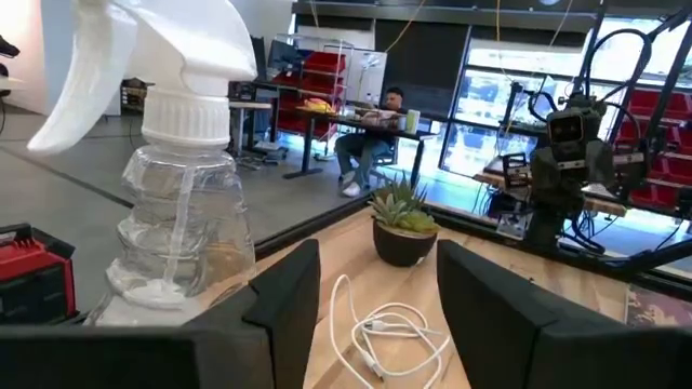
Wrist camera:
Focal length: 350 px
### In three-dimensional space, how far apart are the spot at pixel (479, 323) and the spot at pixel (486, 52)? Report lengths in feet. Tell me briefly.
They're about 14.8 feet apart.

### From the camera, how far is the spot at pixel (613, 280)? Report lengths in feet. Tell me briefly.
Somewhere near 2.0 feet.

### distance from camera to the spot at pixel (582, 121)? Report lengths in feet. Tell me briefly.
Close to 1.7 feet.

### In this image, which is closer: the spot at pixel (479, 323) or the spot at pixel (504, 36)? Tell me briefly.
The nearer one is the spot at pixel (479, 323).

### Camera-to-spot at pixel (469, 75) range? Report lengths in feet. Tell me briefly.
Approximately 13.2 feet.

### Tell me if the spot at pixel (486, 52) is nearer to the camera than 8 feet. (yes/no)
no

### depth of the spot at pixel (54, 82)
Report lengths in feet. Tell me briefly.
It's 12.4 feet away.

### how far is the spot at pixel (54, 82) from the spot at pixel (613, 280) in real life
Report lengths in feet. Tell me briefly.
Looks like 16.5 feet.

